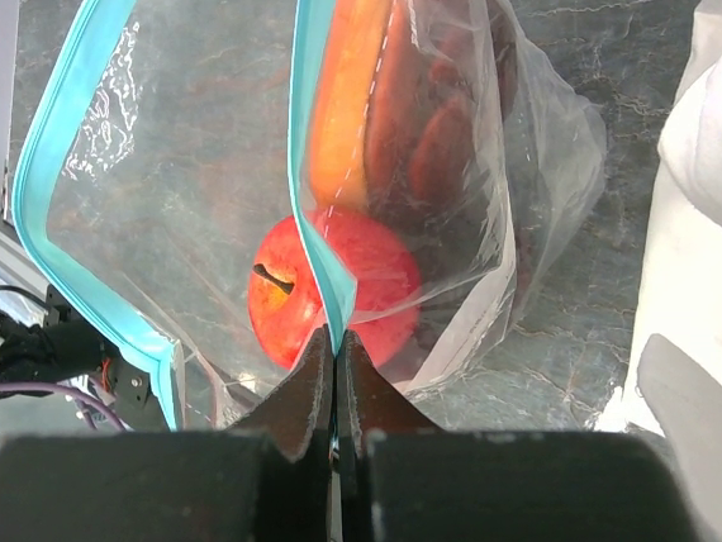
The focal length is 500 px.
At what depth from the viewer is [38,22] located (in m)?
0.546

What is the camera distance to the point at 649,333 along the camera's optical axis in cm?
29.2

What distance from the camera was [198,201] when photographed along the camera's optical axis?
1.530 ft

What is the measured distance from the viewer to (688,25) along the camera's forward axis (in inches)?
10.66

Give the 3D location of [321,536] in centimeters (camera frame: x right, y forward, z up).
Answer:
(-0.5, 6.3, -3.4)

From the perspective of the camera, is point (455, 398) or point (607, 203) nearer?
point (607, 203)

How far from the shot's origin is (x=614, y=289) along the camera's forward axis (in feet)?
0.997

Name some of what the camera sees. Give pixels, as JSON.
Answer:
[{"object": "red apple", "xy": [381, 267]}, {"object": "orange-and-maroon papaya slice", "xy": [384, 94]}, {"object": "clear zip-top bag", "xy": [181, 182]}]

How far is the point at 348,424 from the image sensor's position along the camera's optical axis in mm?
82

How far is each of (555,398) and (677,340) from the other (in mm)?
82

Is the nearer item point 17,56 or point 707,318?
point 707,318

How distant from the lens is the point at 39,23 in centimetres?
54.5

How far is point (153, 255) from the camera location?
50.5 centimetres

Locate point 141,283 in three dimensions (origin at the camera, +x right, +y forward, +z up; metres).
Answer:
(-0.235, 0.521, -0.013)

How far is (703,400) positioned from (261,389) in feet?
1.095

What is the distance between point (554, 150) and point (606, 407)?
0.164 m

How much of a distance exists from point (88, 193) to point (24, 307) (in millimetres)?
219

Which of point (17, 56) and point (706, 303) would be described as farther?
point (17, 56)
